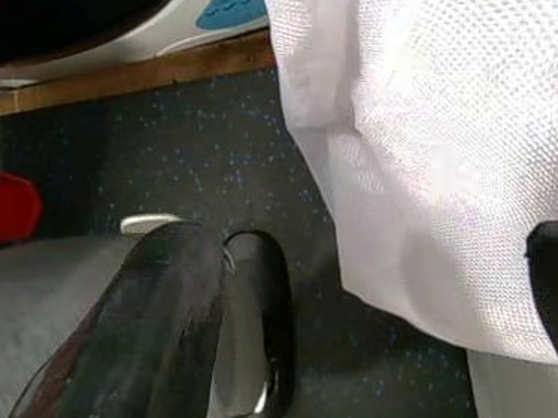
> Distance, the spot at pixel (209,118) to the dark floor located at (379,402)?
About 33.9 cm.
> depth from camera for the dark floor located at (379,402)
About 61.0 cm.
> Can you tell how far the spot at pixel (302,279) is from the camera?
About 62.2 cm.
